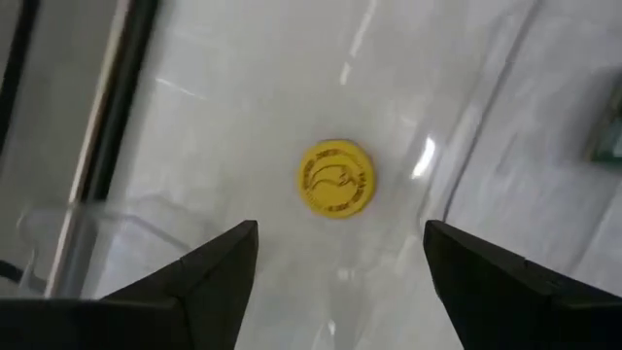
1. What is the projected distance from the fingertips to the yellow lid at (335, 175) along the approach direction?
The yellow lid at (335, 175) is 8 cm ahead.
